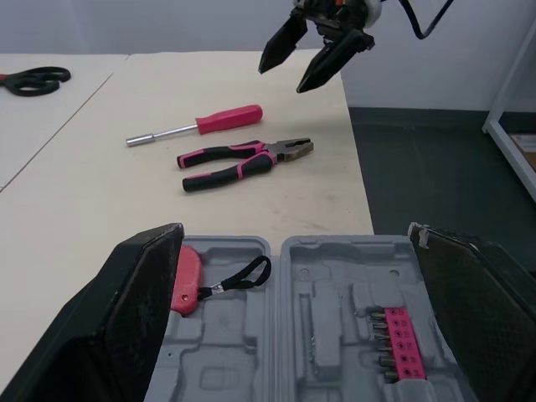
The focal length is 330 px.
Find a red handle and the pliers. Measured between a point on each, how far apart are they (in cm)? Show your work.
Red handle: at (248, 115), depth ≈ 42.5 cm
Pliers: at (263, 155), depth ≈ 35.6 cm
Offset in the image plane ≈ 6.6 cm
Depth offset = 42.5 − 35.6 = 6.9 cm
Distance = √(offset in the image plane² + depth offset²) = √(6.6² + 6.9²) = 9.5 cm
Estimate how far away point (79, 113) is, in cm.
46.9
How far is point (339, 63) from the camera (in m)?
0.331
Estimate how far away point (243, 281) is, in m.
0.243
